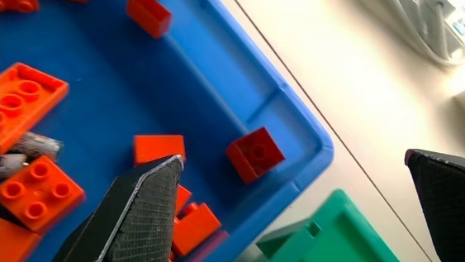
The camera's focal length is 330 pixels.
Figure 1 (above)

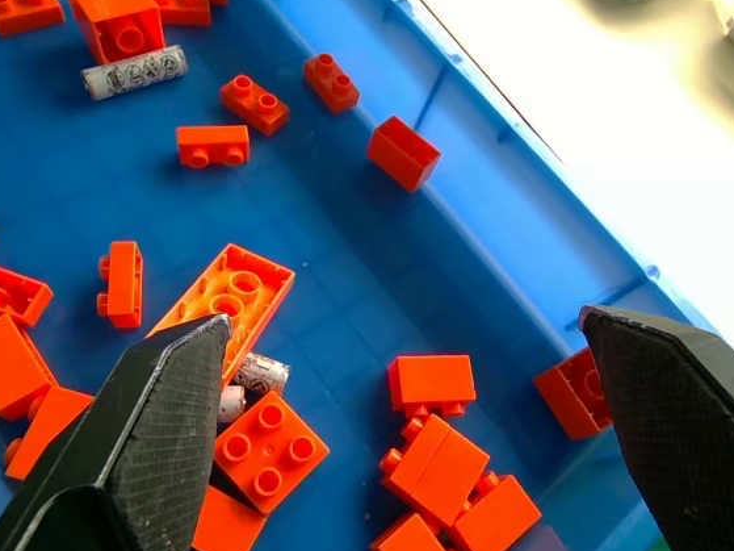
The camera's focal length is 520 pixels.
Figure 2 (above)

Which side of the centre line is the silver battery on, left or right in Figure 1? left
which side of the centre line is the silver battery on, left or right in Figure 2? left
